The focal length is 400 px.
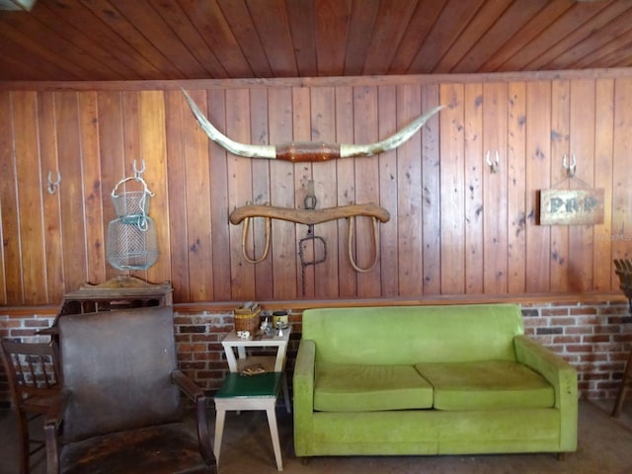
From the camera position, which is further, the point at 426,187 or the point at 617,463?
the point at 426,187

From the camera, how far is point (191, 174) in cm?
292

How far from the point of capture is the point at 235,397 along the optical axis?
2172 millimetres

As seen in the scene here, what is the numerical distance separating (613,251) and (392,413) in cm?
214

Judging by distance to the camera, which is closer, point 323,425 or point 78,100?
point 323,425

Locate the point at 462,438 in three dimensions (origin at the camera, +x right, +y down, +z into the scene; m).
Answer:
(0.79, 1.09, 2.17)

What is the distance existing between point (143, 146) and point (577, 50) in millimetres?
2967

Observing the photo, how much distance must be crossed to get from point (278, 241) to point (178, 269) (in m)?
0.77

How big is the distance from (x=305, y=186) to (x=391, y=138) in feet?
2.28

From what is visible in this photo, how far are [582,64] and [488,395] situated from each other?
2.33m

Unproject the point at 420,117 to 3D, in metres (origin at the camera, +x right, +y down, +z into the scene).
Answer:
(0.74, -0.86, 2.87)

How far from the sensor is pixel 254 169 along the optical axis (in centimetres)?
293

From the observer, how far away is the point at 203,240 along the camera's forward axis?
9.65 feet

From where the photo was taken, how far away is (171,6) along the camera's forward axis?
189 centimetres

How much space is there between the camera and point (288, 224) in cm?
294

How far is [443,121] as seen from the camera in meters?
2.94

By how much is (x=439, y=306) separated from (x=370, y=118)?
1.44 m

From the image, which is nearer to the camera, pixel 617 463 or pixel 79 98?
pixel 617 463

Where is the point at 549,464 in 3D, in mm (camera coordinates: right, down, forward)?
(1291, 1258, 2221)

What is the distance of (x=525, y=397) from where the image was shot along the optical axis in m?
2.20

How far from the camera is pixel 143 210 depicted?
2.87 meters
